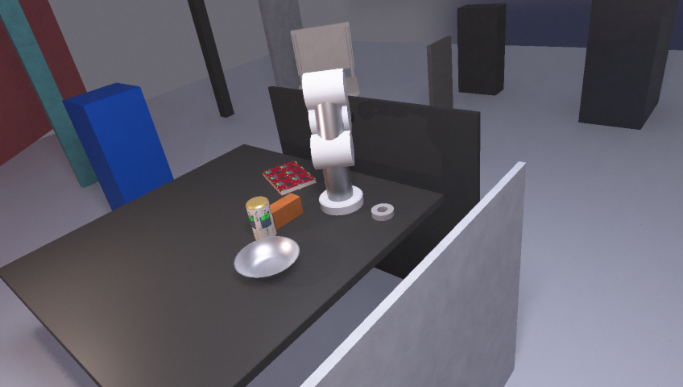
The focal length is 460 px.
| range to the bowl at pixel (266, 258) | 1.28 m |
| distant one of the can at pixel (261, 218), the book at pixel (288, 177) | the book |
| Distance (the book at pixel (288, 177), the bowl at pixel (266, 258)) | 0.45 m |
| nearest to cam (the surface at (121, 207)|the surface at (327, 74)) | the surface at (327, 74) |
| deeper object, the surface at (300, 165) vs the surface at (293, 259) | the surface at (300, 165) |
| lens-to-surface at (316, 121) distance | 1.36 m |
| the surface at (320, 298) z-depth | 1.12 m |
